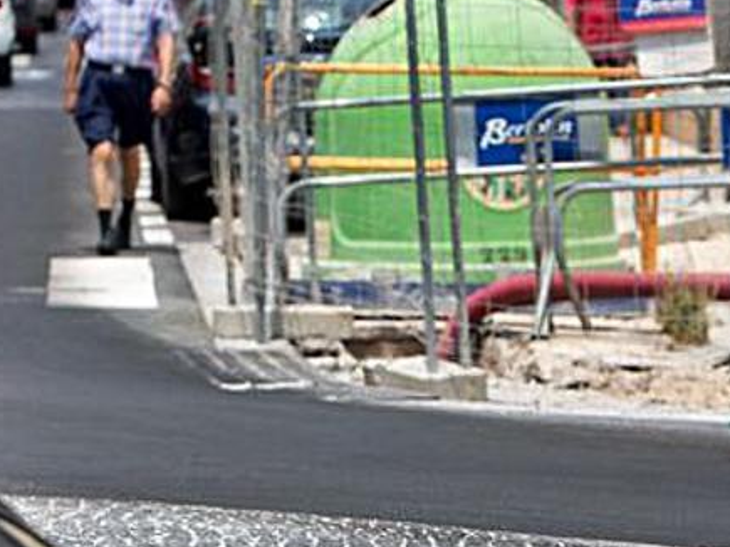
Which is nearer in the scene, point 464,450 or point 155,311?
point 464,450

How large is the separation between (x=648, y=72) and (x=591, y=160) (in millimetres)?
556

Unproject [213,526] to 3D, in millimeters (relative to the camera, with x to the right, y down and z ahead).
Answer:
(-411, 687, 9569)

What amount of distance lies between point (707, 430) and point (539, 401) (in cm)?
113

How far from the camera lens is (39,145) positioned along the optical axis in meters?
30.5

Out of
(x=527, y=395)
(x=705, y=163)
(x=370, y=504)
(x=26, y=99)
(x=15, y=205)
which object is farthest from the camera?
(x=26, y=99)

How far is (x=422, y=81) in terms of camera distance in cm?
1616

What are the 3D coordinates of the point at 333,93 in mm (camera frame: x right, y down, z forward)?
(-156, -884, 17243)

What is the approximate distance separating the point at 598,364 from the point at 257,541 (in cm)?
528

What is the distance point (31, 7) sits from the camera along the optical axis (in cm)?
5304

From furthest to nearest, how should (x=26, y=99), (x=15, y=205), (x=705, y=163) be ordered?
1. (x=26, y=99)
2. (x=15, y=205)
3. (x=705, y=163)

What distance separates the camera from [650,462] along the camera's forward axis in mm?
11645

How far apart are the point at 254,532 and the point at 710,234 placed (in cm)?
1167

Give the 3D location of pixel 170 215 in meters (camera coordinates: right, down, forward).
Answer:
(-1.24, -0.37, 22.36)

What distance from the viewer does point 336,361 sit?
14.9m

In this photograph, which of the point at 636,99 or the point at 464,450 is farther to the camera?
the point at 636,99

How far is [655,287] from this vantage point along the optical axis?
1582cm

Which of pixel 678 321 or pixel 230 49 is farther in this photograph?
pixel 230 49

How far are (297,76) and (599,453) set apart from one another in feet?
14.7

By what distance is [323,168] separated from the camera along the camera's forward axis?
17.2 m

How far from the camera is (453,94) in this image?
15457 millimetres

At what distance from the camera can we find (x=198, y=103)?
72.3ft

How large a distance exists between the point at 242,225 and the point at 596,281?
1.81 metres
